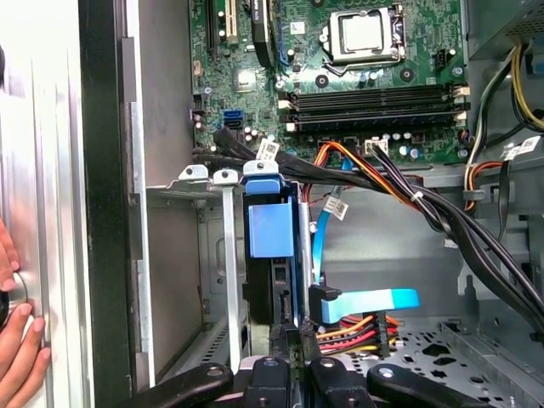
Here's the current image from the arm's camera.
Query: How distant is the point at [270, 246] from the point at [230, 272] (m)? Tell me briefly.
Result: Roughly 0.025 metres in a straight line.
Query: Give the depth of the point at [252, 208] relative to the camera. Use m. Answer in a sentence.
Result: I'd say 0.165 metres.
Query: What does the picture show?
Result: The inside of an open computer case with a green motherboard, bundled cables and blue plastic parts, with a black gripper at the bottom edge and a person's fingers at the left.
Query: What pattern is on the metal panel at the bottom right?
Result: Perforated with holes
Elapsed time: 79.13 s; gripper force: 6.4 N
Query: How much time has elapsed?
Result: 79.13 s
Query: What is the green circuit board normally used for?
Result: It connects a computer's parts so they can work together.
